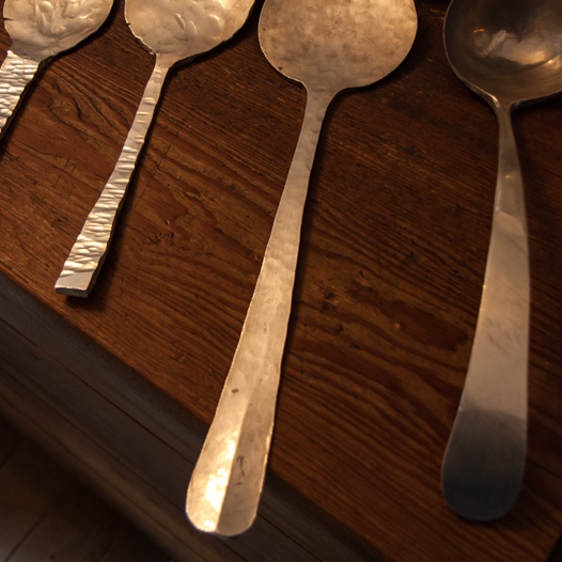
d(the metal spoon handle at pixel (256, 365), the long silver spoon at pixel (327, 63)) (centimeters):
20
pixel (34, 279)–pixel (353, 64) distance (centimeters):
23
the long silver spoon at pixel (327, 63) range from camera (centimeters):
44
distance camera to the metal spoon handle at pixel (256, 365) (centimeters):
34
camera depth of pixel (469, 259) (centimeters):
38
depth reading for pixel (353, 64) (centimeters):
44
